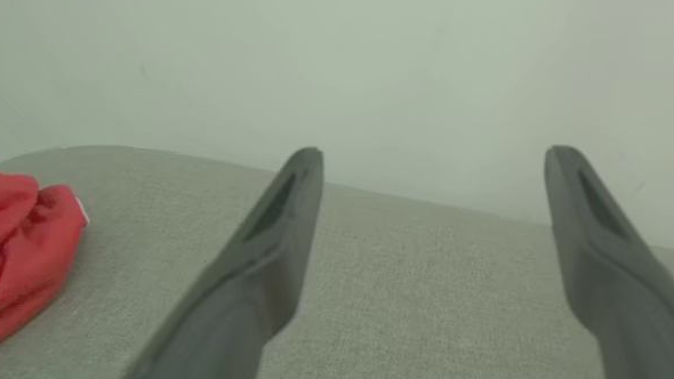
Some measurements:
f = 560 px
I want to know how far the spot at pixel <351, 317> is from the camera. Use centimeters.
Approx. 33.8 centimeters

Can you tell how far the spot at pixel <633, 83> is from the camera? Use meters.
Approx. 0.565 meters

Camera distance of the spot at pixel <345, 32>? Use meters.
Approx. 0.607 meters

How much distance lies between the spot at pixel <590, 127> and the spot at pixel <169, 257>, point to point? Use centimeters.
Approx. 46.2 centimeters

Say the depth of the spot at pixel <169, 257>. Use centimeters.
Approx. 38.6 centimeters

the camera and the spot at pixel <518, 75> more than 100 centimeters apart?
No

